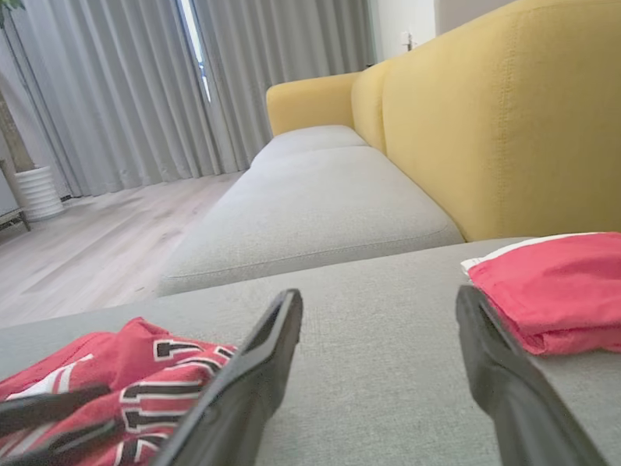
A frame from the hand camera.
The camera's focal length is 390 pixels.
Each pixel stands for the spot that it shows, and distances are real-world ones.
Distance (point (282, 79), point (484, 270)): 354.4 centimetres
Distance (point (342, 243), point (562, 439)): 60.6 centimetres
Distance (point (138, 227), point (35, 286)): 71.6 centimetres
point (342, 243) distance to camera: 66.0 centimetres
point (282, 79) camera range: 359.4 centimetres
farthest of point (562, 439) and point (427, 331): point (427, 331)
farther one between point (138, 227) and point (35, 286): point (138, 227)
